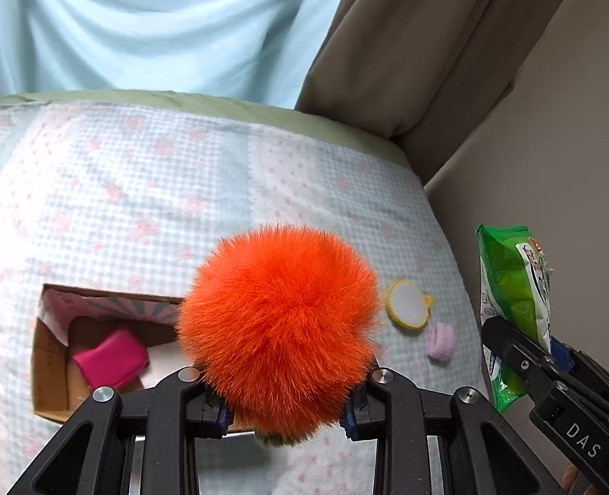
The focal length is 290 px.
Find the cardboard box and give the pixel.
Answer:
[51,374]

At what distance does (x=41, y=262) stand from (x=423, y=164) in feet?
3.759

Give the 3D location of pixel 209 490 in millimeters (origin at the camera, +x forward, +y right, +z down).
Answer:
(295, -131, 353)

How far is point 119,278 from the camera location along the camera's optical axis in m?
0.404

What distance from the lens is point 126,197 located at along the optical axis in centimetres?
47.3

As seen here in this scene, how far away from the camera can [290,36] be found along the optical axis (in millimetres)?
772

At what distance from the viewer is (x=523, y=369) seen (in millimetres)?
113

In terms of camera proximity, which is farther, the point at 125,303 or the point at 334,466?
the point at 334,466

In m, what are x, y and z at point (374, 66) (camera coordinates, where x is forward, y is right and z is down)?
(0.685, 0.204, -0.502)

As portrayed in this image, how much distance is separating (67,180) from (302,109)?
0.702 m

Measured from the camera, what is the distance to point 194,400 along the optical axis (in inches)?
2.82

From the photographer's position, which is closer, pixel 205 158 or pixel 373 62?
pixel 205 158

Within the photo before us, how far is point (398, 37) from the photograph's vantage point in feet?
1.958

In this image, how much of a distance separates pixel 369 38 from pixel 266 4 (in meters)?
0.343

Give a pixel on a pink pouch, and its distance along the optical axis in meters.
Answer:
[110, 365], 0.301 meters

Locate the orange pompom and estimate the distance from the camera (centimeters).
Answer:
(280,336), 7.0 centimeters

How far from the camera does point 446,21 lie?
0.516m

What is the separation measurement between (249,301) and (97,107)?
774 millimetres

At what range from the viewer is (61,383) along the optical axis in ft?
0.866

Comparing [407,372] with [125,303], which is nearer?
[125,303]
